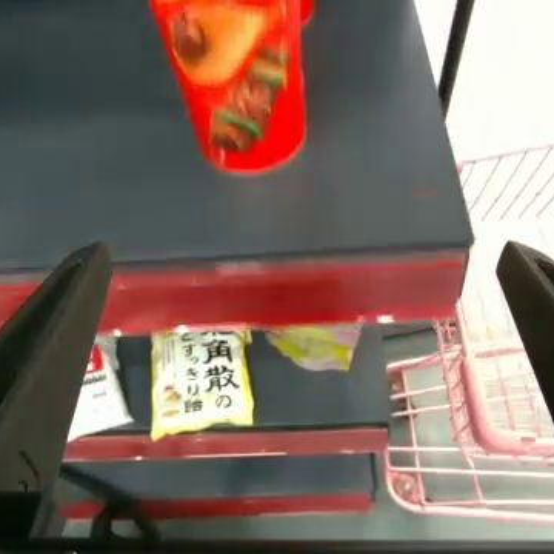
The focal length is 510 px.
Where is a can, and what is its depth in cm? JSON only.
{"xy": [231, 39], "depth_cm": 23.2}
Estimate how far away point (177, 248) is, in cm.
28.1
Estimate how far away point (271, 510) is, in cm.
101.9
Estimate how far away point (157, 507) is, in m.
1.014
